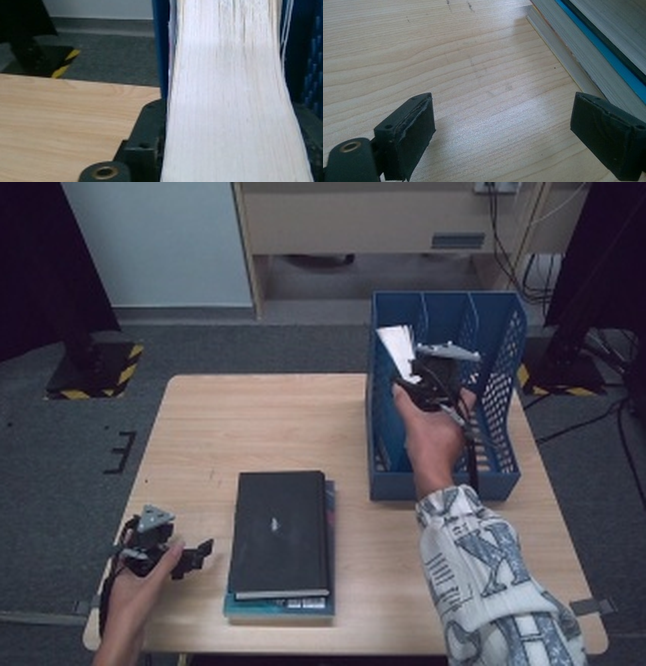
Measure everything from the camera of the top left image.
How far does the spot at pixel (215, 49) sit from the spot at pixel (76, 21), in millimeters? I'd say 1729 mm.
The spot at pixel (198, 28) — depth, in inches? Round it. It's roughly 5 in from the lens.
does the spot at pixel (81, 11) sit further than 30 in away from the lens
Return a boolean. true
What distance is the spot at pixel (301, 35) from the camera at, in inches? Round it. Looks like 9 in.
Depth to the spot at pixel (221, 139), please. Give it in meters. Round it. 0.08 m.
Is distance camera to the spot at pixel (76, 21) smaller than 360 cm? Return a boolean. true
